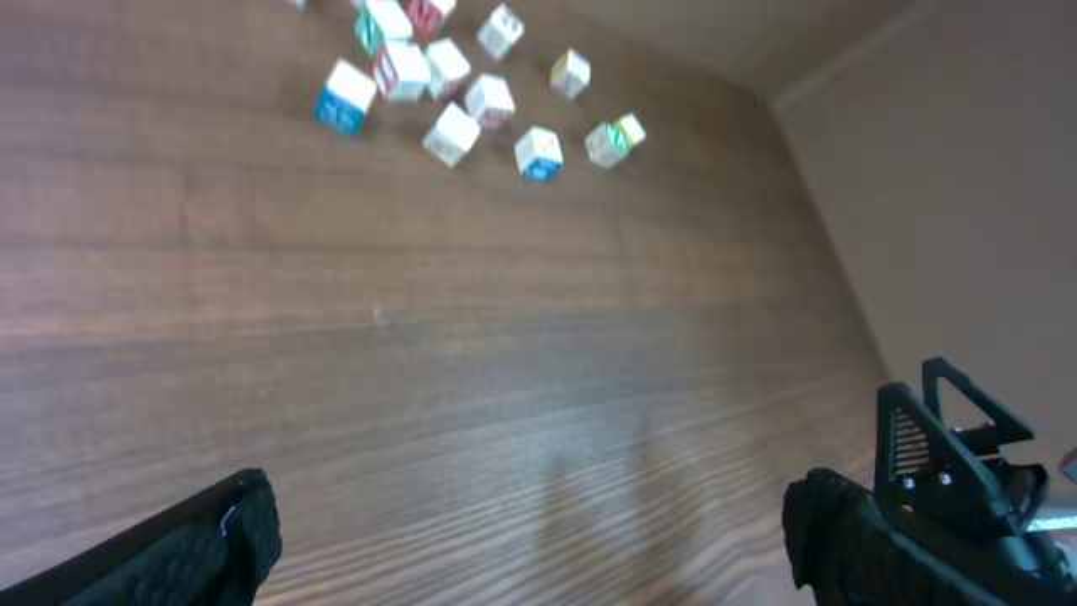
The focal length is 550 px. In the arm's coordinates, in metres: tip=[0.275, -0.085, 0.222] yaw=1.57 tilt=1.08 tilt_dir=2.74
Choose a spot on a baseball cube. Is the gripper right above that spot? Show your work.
Baseball cube: at (541, 159)
Where the gripper would land: (251, 555)
Error right in the image ≈ 0.157 m
Error up in the image ≈ 0.328 m
Image right, in the arm's axes = (cos(yaw), sin(yaw)) = (cos(1.57), sin(1.57)) = (0.001, 1.000)
Image up, in the arm's axes = (-sin(yaw), cos(yaw)) = (-1.000, 0.001)
Move = error right * image right + error up * image up = 0.157 * (0.001, 1.000) + 0.328 * (-1.000, 0.001) = (-0.328, 0.157) m
Target = tip + move = (0.275, -0.085) + (-0.328, 0.157) = (-0.053, 0.072) m
Length of the move = sqrt((-0.328)^2 + 0.157^2) = 0.364 m
Lined up (within 0.02 m)? 0.364 >= 0.02, so no
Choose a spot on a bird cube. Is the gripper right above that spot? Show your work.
Bird cube: at (349, 91)
Where the gripper would land: (251, 555)
Error right in the image ≈ -0.012 m, after correcting for the viewing angle (in raw pixels, the point is right of the landing spot)
Error up in the image ≈ 0.292 m
Image right, in the arm's axes = (cos(yaw), sin(yaw)) = (cos(1.57), sin(1.57)) = (0.001, 1.000)
Image up, in the arm's axes = (-sin(yaw), cos(yaw)) = (-1.000, 0.001)
Move = error right * image right + error up * image up = -0.012 * (0.001, 1.000) + 0.292 * (-1.000, 0.001) = (-0.292, -0.012) m
Target = tip + move = (0.275, -0.085) + (-0.292, -0.012) = (-0.017, -0.097) m
Length of the move = sqrt((-0.292)^2 + (-0.012)^2) = 0.292 m
Lined up (within 0.02 m)? 0.292 >= 0.02, so no
